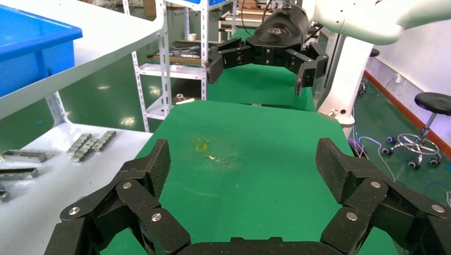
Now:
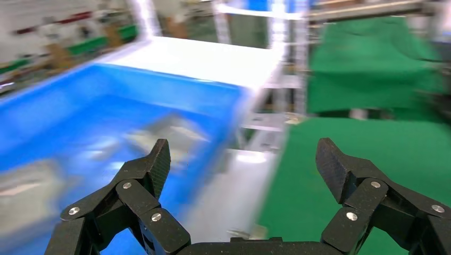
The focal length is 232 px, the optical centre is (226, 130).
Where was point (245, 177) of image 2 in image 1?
[125, 154]
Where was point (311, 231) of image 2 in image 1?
[164, 193]
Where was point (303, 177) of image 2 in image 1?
[173, 147]
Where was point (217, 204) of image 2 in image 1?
[85, 181]
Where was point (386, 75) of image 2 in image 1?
[275, 74]
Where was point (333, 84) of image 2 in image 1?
[232, 78]
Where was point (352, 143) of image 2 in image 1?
[226, 121]
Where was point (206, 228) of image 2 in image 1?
[65, 205]
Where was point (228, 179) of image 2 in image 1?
[105, 157]
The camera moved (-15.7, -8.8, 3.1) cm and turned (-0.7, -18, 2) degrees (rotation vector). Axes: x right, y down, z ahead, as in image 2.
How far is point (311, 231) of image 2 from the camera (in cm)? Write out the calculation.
In image 1: (164, 193)
Lens distortion: small
With the camera's turn undone = (164, 193) rotated by (0.7, 18, -2) degrees = (240, 189)
Disparity in x = 240 - 311 = -71 px
Pixels from centre = 240 - 226 = 14 px
Depth = (focal length × move right - pixels from centre × move ahead) / disparity = (232 × (-15.7) - 14 × 3.1) / (-71) = (-3642.4 - 43.4) / (-71) = -3685.8 / (-71) = 51.9 cm
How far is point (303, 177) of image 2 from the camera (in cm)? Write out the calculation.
In image 1: (173, 147)
Lens distortion: small
With the camera's turn undone = (173, 147) rotated by (0.7, 18, -2) degrees = (247, 144)
Disparity in x = 247 - 303 = -56 px
Pixels from centre = 247 - 226 = 21 px
Depth = (focal length × move right - pixels from centre × move ahead) / disparity = (232 × (-15.7) - 21 × 3.1) / (-56) = (-3642.4 - 65.1) / (-56) = -3707.5 / (-56) = 66.2 cm
